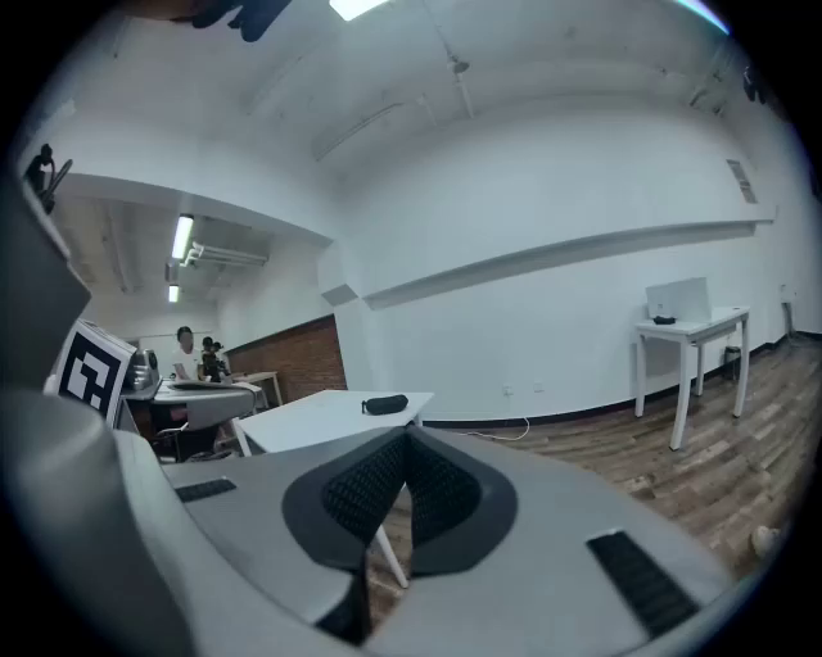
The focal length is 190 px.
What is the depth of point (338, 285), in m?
1.696
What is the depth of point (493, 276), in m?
1.463
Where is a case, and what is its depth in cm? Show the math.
Pixel: (385, 407)
Edges: (362, 408), (408, 402)
Size in pixels = sqrt((408 - 362)**2 + (408 - 402)**2) = 46 px
Actual size ~ 17.1 cm
Depth = focal length * actual size / size in pixels = 190 * 17.1 / 46 = 70.6 cm
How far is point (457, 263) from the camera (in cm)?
144.6
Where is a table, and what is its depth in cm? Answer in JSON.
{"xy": [308, 417], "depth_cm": 69.4}
